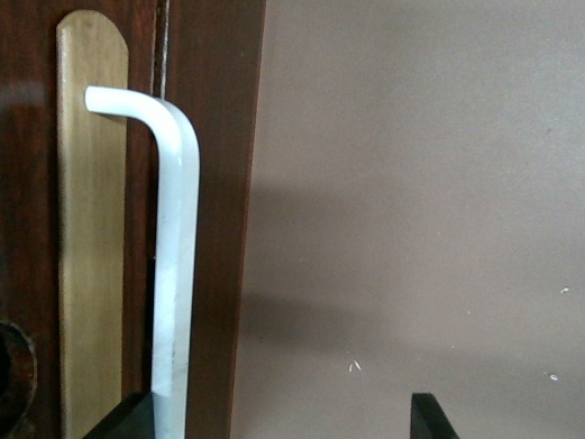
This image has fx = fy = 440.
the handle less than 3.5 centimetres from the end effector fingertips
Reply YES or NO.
NO
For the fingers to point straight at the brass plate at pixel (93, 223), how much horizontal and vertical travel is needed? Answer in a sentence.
5.8 centimetres to the left and 7.3 centimetres up should do it.
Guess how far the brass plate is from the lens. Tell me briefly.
Around 13.7 centimetres.
